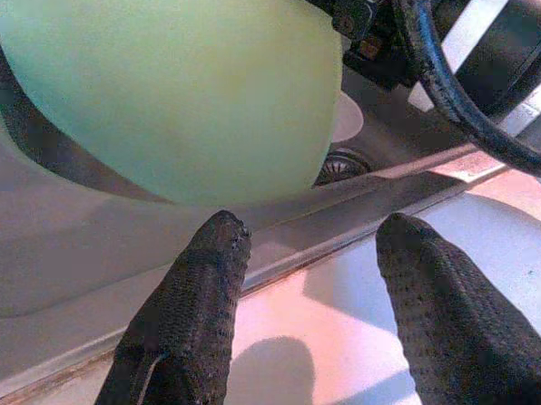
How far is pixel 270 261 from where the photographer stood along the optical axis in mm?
135

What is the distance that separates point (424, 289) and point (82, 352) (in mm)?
94

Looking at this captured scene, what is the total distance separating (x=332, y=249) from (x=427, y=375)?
0.079 m

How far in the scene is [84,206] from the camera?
14.6 centimetres

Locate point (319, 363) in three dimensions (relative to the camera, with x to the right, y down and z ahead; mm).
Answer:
(16, 53, 118)

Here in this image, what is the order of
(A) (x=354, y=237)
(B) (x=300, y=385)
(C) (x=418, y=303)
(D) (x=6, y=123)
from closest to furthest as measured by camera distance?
(C) (x=418, y=303) → (B) (x=300, y=385) → (A) (x=354, y=237) → (D) (x=6, y=123)

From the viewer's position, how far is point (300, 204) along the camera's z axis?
16.0cm

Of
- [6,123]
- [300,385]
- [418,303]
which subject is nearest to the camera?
[418,303]

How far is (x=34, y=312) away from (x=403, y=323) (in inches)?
4.11

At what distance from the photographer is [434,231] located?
0.086 metres

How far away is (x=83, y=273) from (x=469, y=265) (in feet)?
0.373

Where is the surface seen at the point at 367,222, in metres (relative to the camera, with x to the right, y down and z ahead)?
(0.042, 0.009, 0.157)

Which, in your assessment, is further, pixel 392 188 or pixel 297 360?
pixel 392 188

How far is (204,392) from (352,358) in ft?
0.238

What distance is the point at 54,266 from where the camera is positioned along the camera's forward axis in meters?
0.122

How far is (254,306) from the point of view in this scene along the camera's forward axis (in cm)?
12.8

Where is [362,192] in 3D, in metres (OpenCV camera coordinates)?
(0.043, -0.004, 0.170)

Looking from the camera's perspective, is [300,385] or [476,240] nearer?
[300,385]

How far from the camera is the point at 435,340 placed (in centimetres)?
6.7

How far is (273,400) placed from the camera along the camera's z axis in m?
0.109

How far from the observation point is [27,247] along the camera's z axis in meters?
0.127

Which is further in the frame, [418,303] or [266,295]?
[266,295]

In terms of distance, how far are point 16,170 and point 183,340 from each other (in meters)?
0.137
